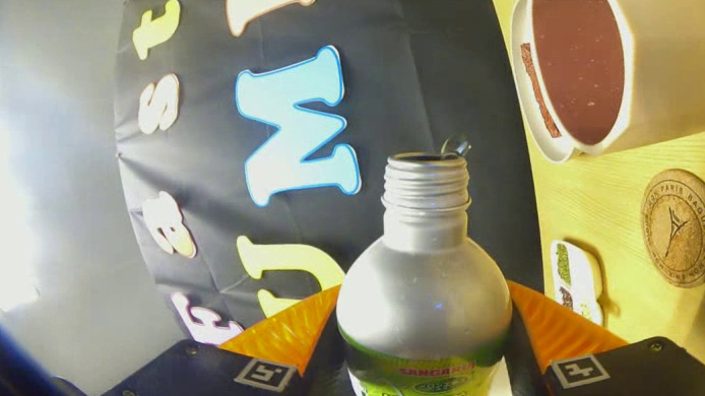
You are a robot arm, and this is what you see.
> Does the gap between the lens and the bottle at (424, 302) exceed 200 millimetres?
No
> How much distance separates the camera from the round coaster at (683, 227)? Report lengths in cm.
10.8 centimetres
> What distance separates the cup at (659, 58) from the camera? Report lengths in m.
0.039 metres
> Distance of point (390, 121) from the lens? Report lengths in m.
0.601 metres
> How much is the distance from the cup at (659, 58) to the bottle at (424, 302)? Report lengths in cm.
9.7 centimetres
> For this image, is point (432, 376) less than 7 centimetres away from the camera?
No
